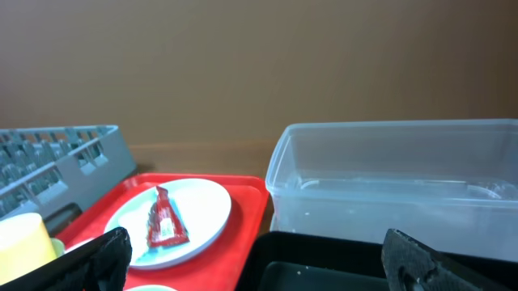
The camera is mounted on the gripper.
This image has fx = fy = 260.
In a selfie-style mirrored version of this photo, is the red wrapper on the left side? no
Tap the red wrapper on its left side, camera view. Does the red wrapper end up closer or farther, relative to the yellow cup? farther
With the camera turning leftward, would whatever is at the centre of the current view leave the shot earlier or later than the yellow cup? earlier
